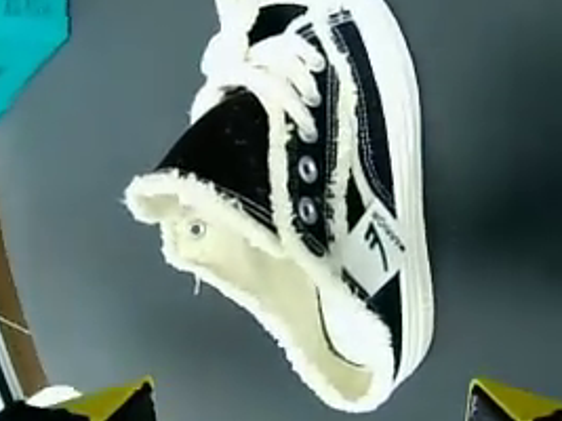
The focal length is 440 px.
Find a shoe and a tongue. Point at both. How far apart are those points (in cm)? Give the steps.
Shoe: pixel (283, 201), depth ≈ 16.7 cm
Tongue: pixel (222, 152), depth ≈ 16.6 cm
Difference across the image ≈ 3.0 cm
Depth difference = 16.7 - 16.6 = 0.1 cm
Distance = √(difference across the image² + depth difference²) = √(3.0² + 0.1²) = 3.0 cm
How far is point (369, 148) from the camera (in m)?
0.21
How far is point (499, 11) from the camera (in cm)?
19.9
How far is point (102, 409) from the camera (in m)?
0.08
